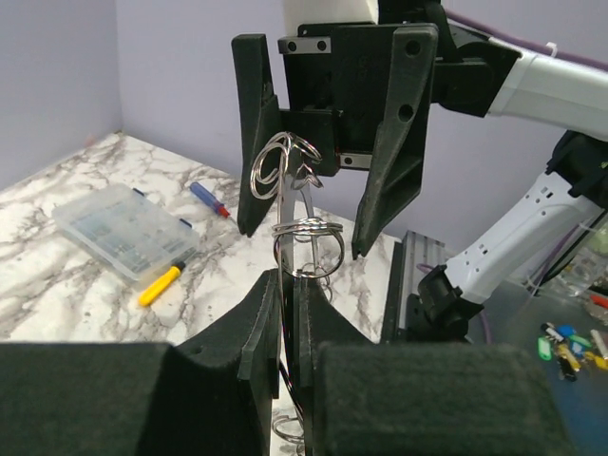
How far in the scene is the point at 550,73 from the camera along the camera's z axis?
31.8 cm

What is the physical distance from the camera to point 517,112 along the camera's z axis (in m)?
0.34

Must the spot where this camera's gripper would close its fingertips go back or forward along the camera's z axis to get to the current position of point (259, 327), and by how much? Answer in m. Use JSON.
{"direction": "back", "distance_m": 0.061}

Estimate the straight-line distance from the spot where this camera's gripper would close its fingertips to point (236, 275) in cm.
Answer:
51.2

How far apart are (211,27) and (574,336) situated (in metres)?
0.95

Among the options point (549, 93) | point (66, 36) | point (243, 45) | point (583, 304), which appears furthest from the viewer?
point (583, 304)

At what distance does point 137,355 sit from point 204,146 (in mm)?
916

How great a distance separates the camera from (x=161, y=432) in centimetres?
3.4

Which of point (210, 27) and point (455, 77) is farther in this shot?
point (210, 27)

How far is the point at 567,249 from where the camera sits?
30.03 inches

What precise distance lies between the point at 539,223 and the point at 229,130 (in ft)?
2.13

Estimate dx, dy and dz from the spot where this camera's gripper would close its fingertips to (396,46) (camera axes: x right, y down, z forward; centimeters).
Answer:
(5.3, -11.4, 4.0)

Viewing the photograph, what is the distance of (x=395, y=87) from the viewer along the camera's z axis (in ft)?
0.64

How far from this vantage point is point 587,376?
2.193 feet

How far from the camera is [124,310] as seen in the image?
1.768 ft

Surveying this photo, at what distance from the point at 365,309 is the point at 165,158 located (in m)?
0.57

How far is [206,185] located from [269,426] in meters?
0.78

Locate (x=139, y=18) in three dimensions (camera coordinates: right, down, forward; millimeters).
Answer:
(-348, -443, 762)

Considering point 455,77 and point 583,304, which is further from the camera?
point 583,304

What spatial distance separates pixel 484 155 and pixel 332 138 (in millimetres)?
596

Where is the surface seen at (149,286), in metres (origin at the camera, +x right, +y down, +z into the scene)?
(-0.246, 0.084, 0.579)

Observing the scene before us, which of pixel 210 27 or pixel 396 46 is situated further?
pixel 210 27

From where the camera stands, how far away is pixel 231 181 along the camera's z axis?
33.79 inches

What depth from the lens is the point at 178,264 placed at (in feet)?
2.01

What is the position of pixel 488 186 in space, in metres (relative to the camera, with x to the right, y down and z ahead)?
(0.376, -0.095, 0.767)

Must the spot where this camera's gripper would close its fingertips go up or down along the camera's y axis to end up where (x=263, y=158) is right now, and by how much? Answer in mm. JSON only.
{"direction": "up", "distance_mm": 63}

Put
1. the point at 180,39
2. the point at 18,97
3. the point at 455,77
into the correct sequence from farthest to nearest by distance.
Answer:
the point at 180,39, the point at 18,97, the point at 455,77
